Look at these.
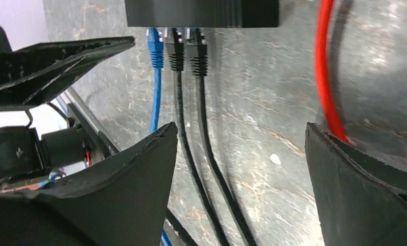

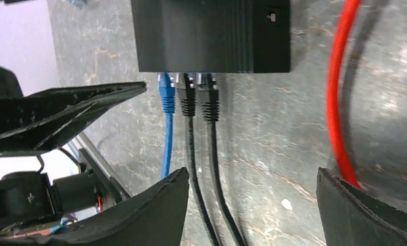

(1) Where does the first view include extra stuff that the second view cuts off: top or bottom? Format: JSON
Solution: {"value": "bottom"}
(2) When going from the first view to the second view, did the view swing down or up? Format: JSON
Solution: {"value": "up"}
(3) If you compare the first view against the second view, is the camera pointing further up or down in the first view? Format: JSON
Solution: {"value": "down"}
